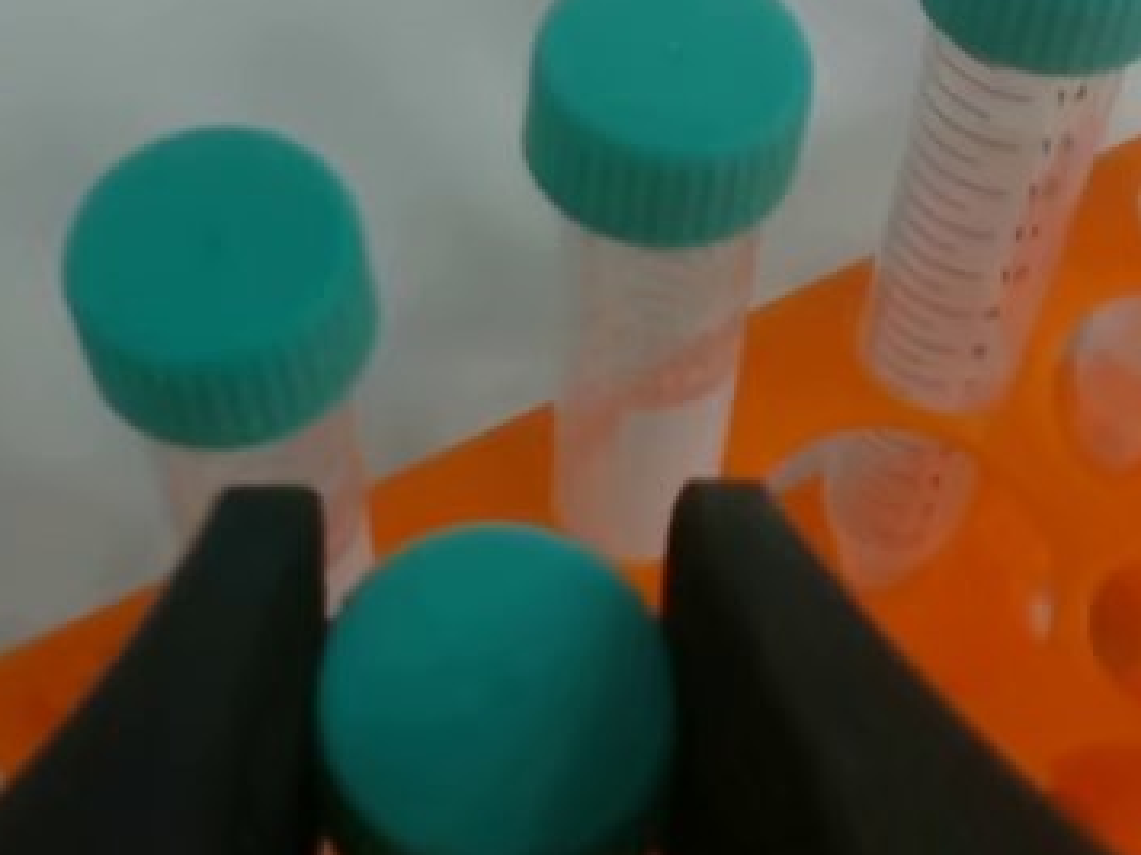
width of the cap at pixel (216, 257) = 0.019 m
